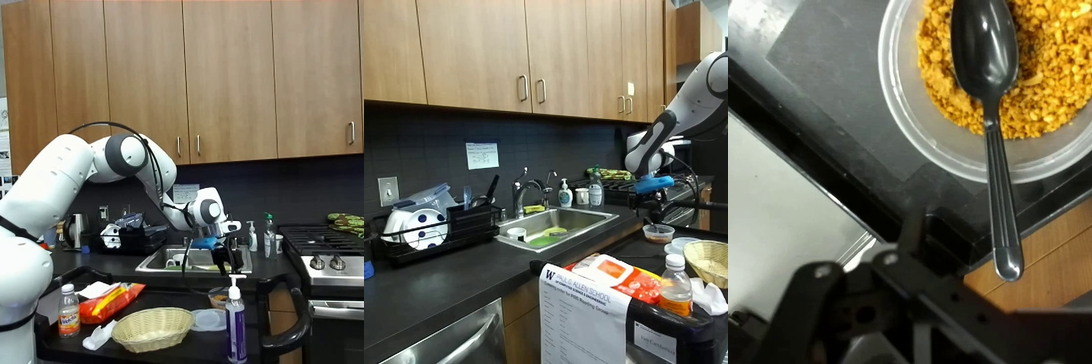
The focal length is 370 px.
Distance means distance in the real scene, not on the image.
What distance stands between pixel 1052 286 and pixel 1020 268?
0.191 meters

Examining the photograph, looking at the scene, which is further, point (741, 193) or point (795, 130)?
point (741, 193)

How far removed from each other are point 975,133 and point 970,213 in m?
0.063

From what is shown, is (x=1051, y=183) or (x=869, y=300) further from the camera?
(x=1051, y=183)

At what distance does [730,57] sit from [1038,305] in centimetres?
33.1

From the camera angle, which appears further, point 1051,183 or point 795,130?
point 795,130

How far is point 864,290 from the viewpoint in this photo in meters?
0.112

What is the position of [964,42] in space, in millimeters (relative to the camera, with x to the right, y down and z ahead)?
(28, -70, 184)

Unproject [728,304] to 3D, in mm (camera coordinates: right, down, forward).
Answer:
(-856, 586, 1906)

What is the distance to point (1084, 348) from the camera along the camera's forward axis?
3.04 inches

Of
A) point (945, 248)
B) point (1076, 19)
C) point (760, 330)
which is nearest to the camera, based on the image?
point (1076, 19)

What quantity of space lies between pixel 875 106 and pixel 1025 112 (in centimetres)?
9.8

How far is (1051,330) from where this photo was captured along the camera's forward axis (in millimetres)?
81

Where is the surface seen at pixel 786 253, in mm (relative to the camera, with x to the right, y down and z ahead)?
(-504, 298, 1619)

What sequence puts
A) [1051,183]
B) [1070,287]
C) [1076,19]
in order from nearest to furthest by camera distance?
[1076,19], [1051,183], [1070,287]

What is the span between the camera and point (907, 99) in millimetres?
205

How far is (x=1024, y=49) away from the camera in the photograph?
19.3 centimetres

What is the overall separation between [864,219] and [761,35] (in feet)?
0.442

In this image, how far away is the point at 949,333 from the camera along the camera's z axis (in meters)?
0.083

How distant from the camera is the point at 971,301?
0.285 feet

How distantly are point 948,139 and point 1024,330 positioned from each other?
15.3 centimetres

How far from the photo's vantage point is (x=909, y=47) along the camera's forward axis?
20.3 centimetres

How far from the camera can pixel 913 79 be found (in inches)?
8.30
